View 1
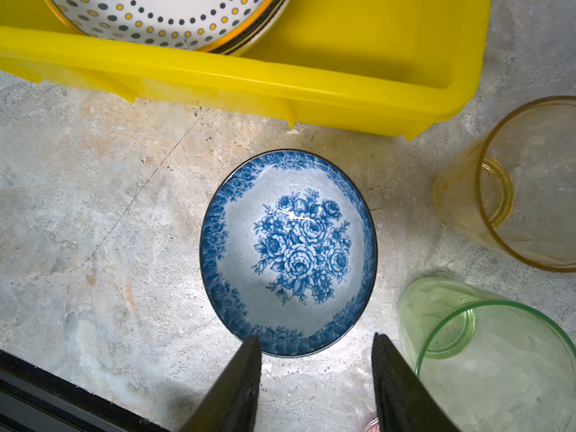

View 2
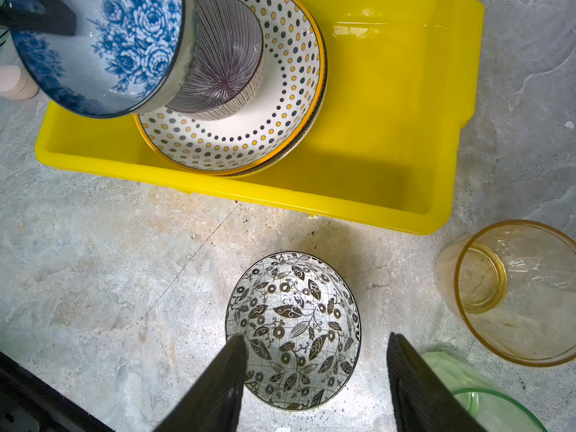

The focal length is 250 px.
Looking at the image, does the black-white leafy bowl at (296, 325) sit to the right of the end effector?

No

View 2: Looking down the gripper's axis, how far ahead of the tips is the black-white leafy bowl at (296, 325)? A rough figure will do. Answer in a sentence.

Along where the gripper points, the separation between its tips and the black-white leafy bowl at (296, 325) is 117 millimetres.

